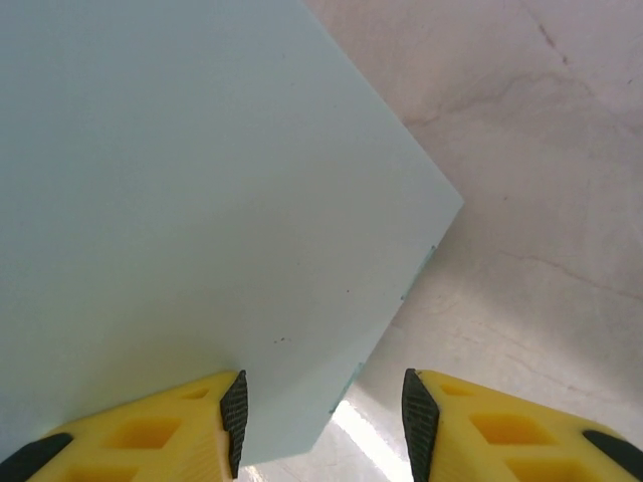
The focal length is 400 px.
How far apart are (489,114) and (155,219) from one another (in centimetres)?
12.0

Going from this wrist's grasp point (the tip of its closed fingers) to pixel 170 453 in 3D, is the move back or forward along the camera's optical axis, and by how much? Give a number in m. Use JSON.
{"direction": "back", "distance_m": 0.035}

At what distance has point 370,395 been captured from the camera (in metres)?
0.155

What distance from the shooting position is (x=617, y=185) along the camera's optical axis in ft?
0.371

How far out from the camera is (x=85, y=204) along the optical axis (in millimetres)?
61

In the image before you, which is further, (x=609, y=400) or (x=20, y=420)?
(x=609, y=400)

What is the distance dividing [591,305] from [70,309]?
5.14 inches

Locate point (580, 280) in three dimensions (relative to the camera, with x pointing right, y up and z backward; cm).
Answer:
(7.8, -1.1, -11.6)

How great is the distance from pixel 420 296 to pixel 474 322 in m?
0.021

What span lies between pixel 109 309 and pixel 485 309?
11.3 centimetres

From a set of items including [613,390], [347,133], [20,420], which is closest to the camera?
[20,420]

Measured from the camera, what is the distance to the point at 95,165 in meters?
0.060

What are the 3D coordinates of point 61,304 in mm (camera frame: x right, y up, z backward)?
(-42, -10, -64)

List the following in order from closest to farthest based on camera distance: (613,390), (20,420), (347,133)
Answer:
1. (20,420)
2. (347,133)
3. (613,390)

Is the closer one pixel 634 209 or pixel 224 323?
pixel 224 323

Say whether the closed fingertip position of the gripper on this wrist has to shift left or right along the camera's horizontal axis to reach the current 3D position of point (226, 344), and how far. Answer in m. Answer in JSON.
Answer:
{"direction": "left", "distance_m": 0.022}

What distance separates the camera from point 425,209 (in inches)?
4.68

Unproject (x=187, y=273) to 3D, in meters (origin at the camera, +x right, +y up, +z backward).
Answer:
(-0.025, -0.006, -0.076)

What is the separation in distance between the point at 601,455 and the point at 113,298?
0.265 ft

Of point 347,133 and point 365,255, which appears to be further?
point 365,255

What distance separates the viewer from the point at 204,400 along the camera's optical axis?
0.243 feet

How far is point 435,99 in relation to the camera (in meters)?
0.152

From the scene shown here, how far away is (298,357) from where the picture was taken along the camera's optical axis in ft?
0.358

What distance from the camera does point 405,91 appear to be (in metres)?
0.161

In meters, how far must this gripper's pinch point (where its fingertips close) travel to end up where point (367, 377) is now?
0.070

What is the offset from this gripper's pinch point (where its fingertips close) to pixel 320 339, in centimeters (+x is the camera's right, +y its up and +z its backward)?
(0.0, 0.7, -2.0)

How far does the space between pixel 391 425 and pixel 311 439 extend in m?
0.034
